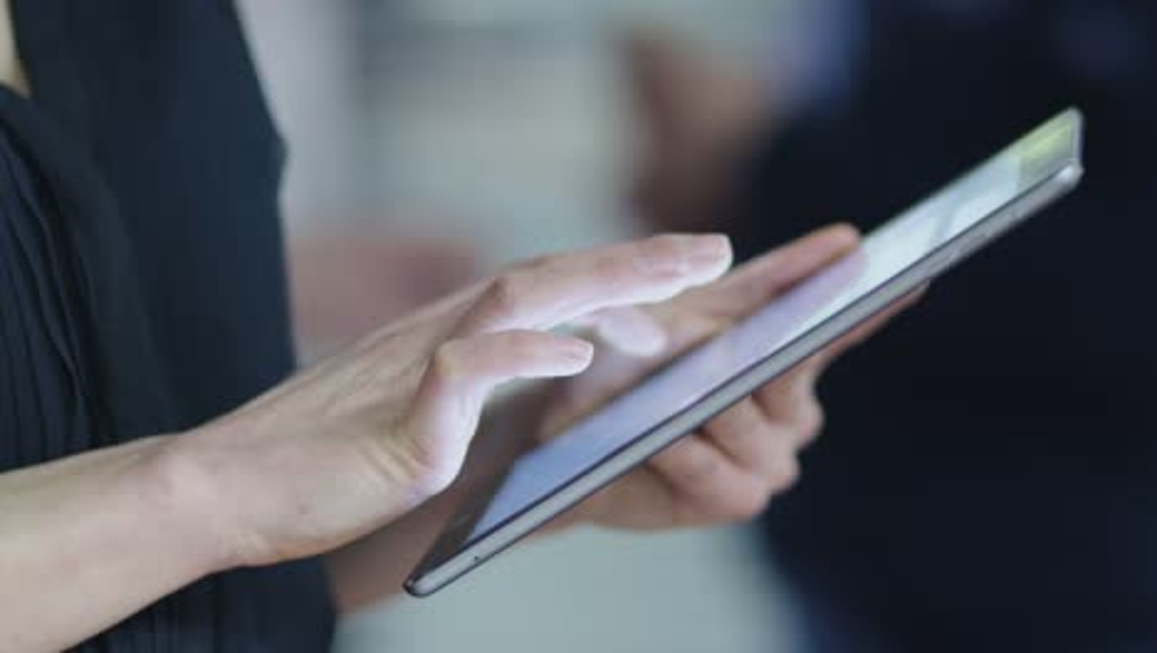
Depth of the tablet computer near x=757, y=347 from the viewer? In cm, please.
74.8 centimeters.
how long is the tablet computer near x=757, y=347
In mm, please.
Roughly 230 millimeters at its longest.
